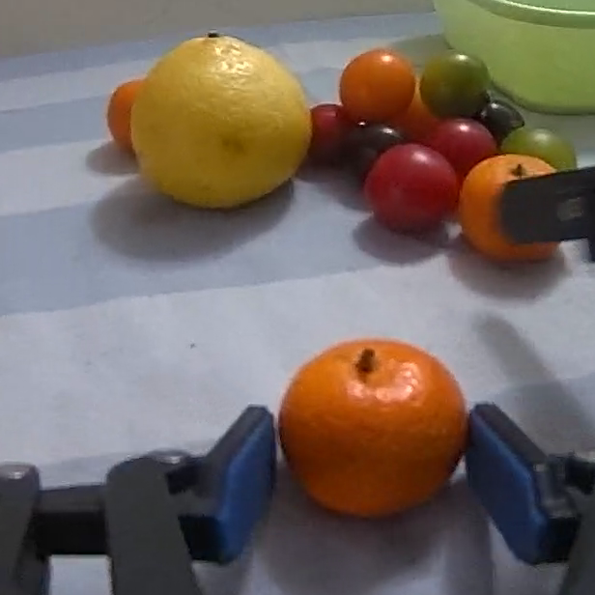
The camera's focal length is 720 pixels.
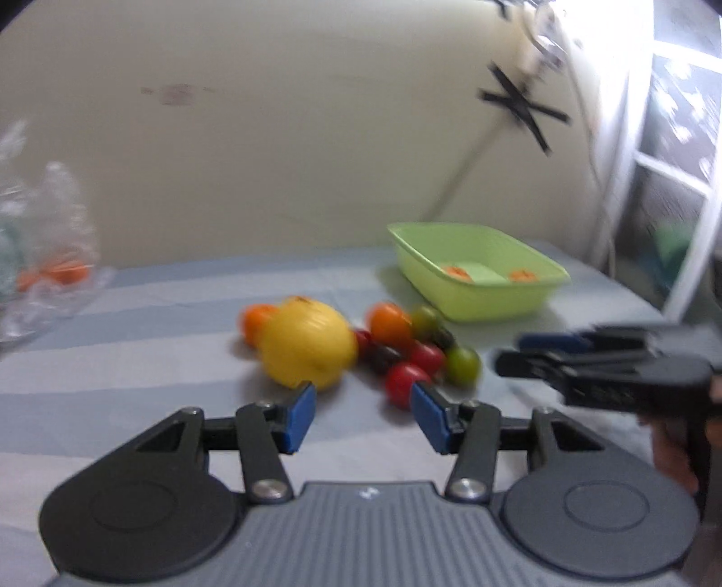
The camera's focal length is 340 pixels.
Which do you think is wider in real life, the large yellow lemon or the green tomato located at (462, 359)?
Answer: the large yellow lemon
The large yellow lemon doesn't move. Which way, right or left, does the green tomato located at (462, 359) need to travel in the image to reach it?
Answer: left
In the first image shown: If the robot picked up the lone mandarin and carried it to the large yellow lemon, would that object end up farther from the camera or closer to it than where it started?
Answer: farther
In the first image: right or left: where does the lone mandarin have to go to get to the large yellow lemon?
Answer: left
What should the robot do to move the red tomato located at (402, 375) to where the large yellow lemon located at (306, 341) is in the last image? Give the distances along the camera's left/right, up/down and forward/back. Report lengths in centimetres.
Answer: 6.0 centimetres to the left / 2.4 centimetres up / 1.6 centimetres back
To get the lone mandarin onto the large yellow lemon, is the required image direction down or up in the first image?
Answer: up
